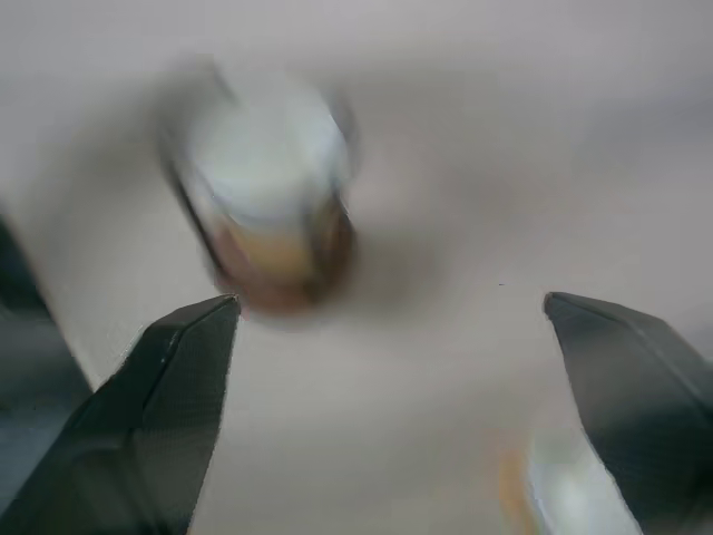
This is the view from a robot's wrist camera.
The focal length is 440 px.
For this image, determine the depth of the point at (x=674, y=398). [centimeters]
around 6.3cm
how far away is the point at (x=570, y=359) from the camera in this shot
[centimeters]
around 9.1cm
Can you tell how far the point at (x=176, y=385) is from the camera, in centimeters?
around 6.8cm
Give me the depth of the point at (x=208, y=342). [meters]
around 0.083m
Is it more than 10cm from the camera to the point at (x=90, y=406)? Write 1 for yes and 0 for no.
0
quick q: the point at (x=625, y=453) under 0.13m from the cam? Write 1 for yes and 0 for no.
1
